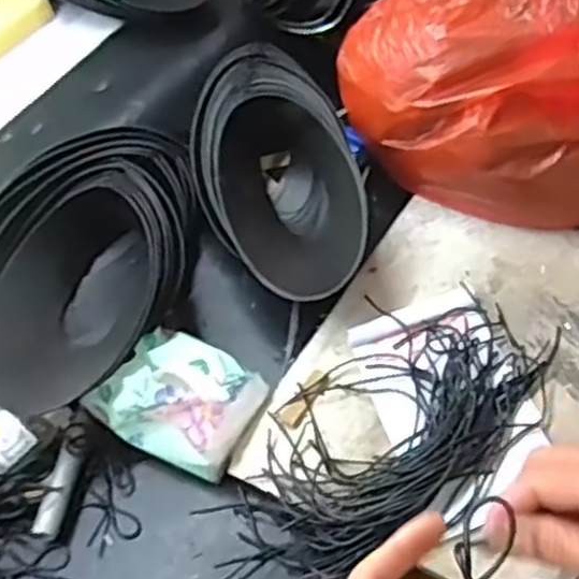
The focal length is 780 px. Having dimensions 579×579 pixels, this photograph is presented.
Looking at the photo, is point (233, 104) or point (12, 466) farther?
point (233, 104)

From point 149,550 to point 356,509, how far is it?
0.608ft

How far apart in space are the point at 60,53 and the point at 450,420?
0.602m

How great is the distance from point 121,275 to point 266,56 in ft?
0.922

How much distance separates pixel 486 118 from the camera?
732 mm

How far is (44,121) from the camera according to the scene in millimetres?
887

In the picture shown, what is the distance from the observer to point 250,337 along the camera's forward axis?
0.830 metres

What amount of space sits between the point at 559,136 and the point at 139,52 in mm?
488

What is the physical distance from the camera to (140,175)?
31.18 inches

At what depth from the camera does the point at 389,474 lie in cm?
64.8

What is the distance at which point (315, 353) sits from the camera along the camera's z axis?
0.744 meters

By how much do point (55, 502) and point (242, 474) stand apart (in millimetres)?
157

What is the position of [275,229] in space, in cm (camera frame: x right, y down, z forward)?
(-1.0, -5.9, 80.7)

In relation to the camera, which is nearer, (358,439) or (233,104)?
(358,439)

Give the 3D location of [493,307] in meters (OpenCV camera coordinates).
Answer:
(0.203, 0.019, 0.744)

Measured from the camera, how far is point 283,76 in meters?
0.841

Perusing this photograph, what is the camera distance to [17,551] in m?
0.692

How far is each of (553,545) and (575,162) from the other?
1.652 feet

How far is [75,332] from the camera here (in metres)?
0.772

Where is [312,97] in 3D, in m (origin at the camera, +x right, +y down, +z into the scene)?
(0.028, -0.194, 0.812)
